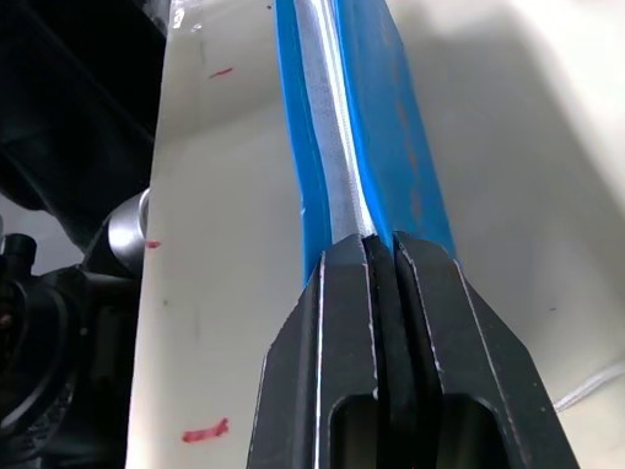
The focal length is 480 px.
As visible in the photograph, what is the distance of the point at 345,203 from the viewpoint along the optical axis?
0.101 meters

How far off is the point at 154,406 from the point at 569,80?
0.686 feet

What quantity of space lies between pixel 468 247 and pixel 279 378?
0.120 m

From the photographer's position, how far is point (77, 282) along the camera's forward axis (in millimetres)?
338

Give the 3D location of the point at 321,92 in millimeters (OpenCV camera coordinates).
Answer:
(2, -35, 118)

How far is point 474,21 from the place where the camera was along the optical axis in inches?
8.28

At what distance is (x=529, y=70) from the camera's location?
18.6 cm

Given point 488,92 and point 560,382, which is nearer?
point 560,382

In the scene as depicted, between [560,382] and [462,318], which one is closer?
[462,318]

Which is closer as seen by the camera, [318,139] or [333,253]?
[333,253]

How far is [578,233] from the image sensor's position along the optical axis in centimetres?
15.3

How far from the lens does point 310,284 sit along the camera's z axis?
0.073 metres

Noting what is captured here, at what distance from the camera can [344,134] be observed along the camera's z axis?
0.368 ft

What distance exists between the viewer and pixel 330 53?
123mm

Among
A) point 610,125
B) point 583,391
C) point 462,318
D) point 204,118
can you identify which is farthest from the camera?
point 204,118

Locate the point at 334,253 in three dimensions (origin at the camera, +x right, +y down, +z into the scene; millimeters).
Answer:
(4, 3, 81)

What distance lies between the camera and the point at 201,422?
0.188 metres

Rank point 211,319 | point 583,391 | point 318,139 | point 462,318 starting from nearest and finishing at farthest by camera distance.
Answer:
point 462,318 → point 318,139 → point 583,391 → point 211,319

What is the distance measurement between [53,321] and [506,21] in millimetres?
305

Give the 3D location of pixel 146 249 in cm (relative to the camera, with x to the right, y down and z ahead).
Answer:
(-8.3, 0.8, 24.3)

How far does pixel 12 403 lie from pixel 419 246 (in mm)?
294

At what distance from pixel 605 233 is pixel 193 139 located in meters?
0.204

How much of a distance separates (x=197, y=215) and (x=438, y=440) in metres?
0.196
